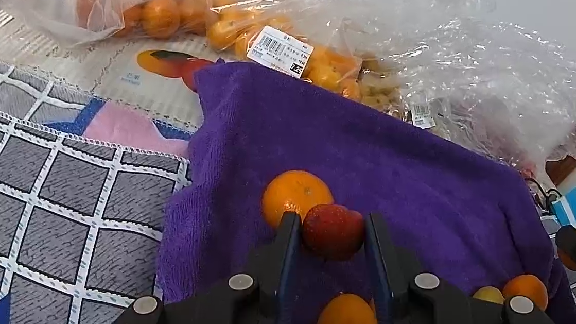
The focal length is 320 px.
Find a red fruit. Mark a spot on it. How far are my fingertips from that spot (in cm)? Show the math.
Where the fingertips would meet: pixel (331, 224), depth ≈ 13.1 cm
Red fruit: pixel (332, 228), depth ≈ 11.2 cm
Ahead = object depth − fingertip depth = 11.2 − 13.1 = -1.9 cm
Right of the fingertips ≈ 0.0 cm
Down from the fingertips ≈ -0.3 cm
Distance = √(ahead² + right² + down²) = √((-1.9)² + 0.0² + (-0.3)²) = 1.9 cm
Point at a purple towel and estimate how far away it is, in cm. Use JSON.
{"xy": [461, 209], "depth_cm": 28.3}
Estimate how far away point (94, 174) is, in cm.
14.1
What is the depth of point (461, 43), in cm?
30.7
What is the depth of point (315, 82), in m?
0.282
